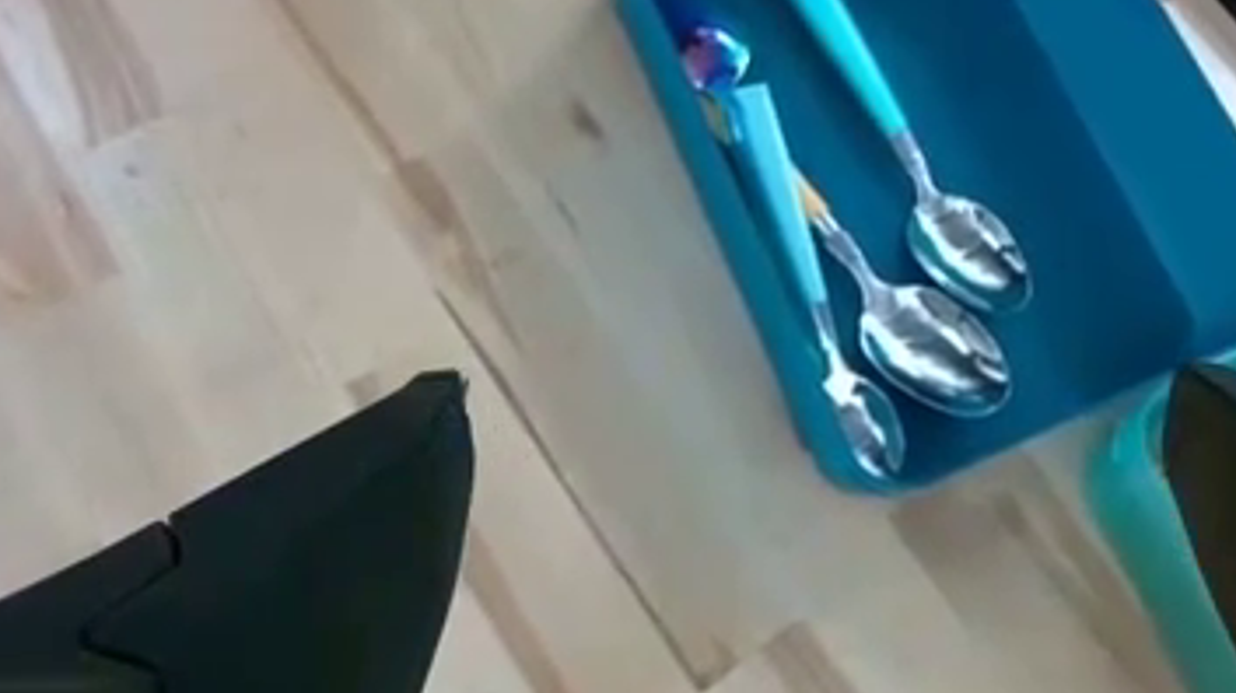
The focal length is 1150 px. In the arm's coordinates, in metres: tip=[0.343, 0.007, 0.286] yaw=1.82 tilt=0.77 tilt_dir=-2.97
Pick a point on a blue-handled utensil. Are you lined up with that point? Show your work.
Blue-handled utensil: pixel (971, 260)
Where the gripper would land if lowered straight down: (705, 649)
Offset right in the picture ≈ 0.096 m
Offset up in the picture ≈ 0.137 m
Picture right, in the arm's axes = (cos(yaw), sin(yaw)) = (cos(1.82), sin(1.82)) = (-0.247, 0.969)
Picture up, in the arm's axes = (-sin(yaw), cos(yaw)) = (-0.969, -0.247)
Move = offset right × picture right + offset up × picture up = 0.096 × (-0.247, 0.969) + 0.137 × (-0.969, -0.247) = (-0.156, 0.059) m
Target = tip + move = (0.343, 0.007) + (-0.156, 0.059) = (0.187, 0.066) m
Distance to move = √((-0.156)² + 0.059²) = 0.167 m
Lined up (within 0.02 m)? 0.167 ≥ 0.02, so no
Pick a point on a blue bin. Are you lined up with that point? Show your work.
Blue bin: pixel (1073, 124)
Where the gripper would land if lowered straight down: (705, 649)
Offset right in the picture ≈ 0.151 m
Offset up in the picture ≈ 0.210 m
Picture right, in the arm's axes = (cos(yaw), sin(yaw)) = (cos(1.82), sin(1.82)) = (-0.247, 0.969)
Picture up, in the arm's axes = (-sin(yaw), cos(yaw)) = (-0.969, -0.247)
Move = offset right × picture right + offset up × picture up = 0.151 × (-0.247, 0.969) + 0.210 × (-0.969, -0.247) = (-0.241, 0.094) m
Target = tip + move = (0.343, 0.007) + (-0.241, 0.094) = (0.102, 0.101) m
Distance to move = √((-0.241)² + 0.094²) = 0.259 m
Lined up (within 0.02 m)? 0.259 ≥ 0.02, so no
